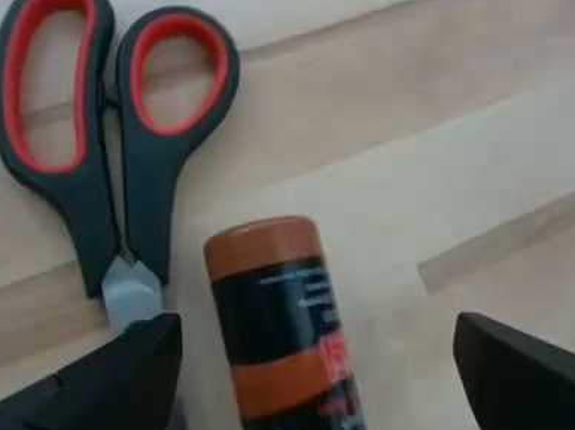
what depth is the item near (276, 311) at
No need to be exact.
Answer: 12 cm
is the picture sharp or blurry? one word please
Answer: blurry
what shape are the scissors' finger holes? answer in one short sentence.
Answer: they're elongated ovals.
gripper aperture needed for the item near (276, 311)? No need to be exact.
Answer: 3 cm
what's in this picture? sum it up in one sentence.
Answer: a pair of black and red scissors lies next to a copper and black cylinder, possibly a battery, on a light wooden surface, with dark gripper fingers at the bottom edge.
